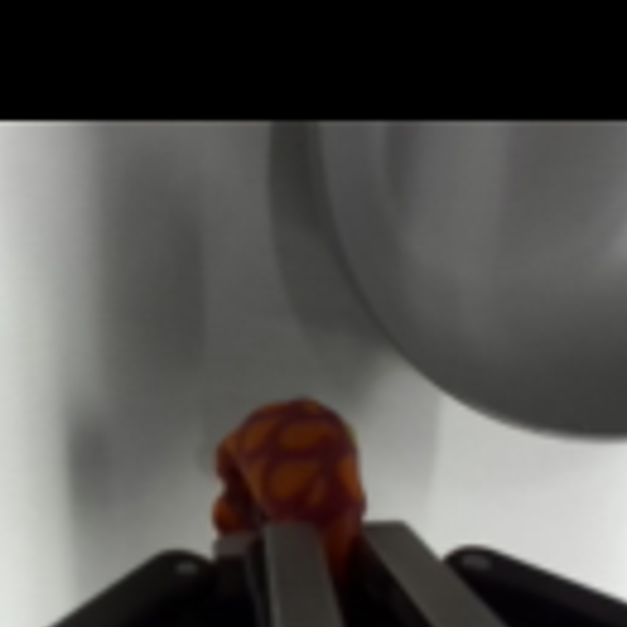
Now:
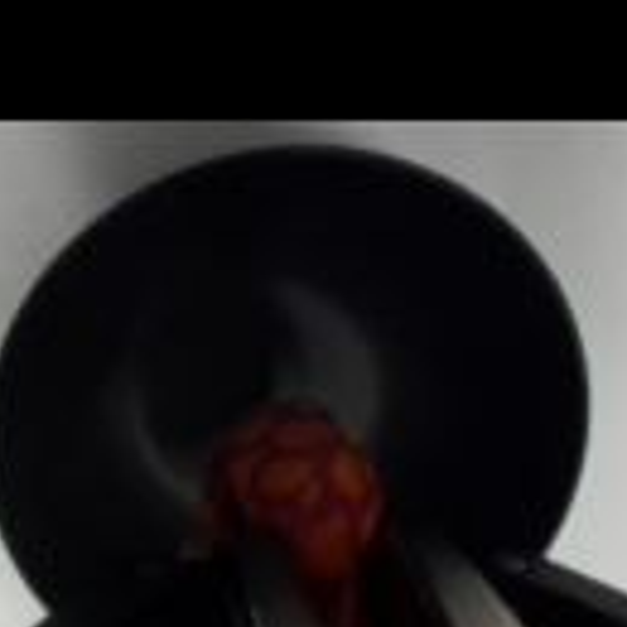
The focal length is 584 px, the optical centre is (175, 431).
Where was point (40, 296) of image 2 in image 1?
out of view
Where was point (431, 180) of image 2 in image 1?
out of view
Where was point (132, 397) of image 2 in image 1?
out of view
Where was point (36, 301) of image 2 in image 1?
out of view
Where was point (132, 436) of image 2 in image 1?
out of view
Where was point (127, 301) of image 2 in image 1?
out of view
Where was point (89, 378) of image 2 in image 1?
out of view
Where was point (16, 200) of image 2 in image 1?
out of view
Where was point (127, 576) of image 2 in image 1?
on the gripper
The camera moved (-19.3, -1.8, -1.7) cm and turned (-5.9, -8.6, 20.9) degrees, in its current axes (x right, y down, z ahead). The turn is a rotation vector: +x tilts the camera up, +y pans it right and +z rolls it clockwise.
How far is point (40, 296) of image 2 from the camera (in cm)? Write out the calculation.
Same point in image 1: out of view, so can't triangulate
Depth by eye ≈ 15.2 cm
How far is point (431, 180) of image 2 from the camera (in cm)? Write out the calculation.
Same point in image 1: out of view, so can't triangulate
Depth by eye ≈ 14.5 cm
